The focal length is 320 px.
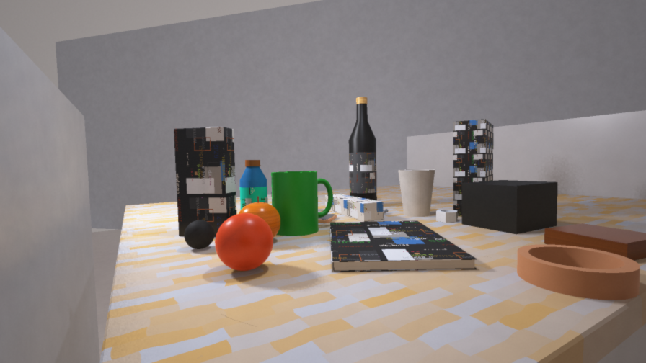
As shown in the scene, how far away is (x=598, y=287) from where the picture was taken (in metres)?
0.28

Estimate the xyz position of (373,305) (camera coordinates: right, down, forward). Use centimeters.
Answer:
(4.4, 10.7, 27.6)

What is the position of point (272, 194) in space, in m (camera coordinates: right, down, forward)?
(-0.089, 0.024, 0.566)

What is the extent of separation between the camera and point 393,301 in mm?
283

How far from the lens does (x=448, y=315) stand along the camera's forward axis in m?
0.26

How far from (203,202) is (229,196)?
0.147 feet

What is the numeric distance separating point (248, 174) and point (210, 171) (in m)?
0.09

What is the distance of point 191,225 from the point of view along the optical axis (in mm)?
465

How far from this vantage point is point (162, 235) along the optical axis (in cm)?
57.8

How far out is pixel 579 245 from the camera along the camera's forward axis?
0.42 meters

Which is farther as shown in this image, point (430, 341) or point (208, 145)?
point (208, 145)

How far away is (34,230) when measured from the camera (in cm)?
44.0

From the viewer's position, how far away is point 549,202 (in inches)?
22.31

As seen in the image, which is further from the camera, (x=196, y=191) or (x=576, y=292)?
(x=196, y=191)

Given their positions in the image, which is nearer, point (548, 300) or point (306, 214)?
point (548, 300)

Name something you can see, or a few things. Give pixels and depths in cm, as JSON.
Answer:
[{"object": "ball", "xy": [244, 241], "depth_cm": 34.5}, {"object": "nut", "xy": [447, 215], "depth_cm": 63.5}, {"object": "box", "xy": [357, 207], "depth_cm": 68.9}]

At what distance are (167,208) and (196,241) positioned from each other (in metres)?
0.56

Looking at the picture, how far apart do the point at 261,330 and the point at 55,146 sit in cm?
59.6
